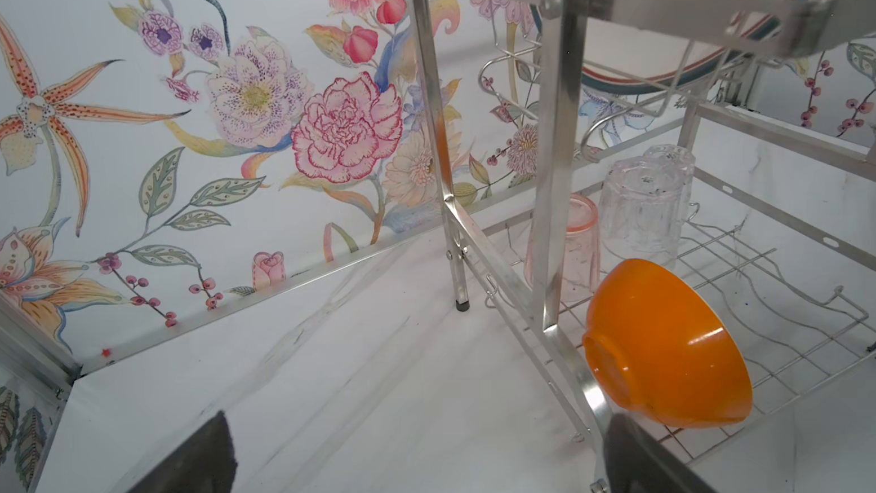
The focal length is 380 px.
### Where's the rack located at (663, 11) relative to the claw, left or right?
right

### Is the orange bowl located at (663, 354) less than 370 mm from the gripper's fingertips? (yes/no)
Yes.

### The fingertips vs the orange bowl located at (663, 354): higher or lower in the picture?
Lower.

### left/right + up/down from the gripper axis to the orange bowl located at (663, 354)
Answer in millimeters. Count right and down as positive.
[156, 89]

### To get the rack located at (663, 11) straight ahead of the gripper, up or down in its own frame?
up

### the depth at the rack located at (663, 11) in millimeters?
113

